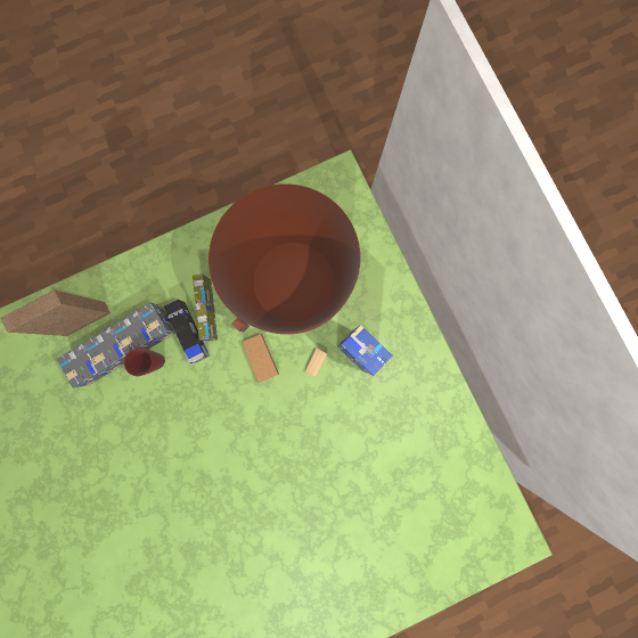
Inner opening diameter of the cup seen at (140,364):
5.4 centimetres
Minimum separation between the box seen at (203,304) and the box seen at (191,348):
1.0 centimetres
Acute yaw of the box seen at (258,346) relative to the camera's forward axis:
22°
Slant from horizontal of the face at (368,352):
0°
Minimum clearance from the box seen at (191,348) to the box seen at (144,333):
0.9 centimetres
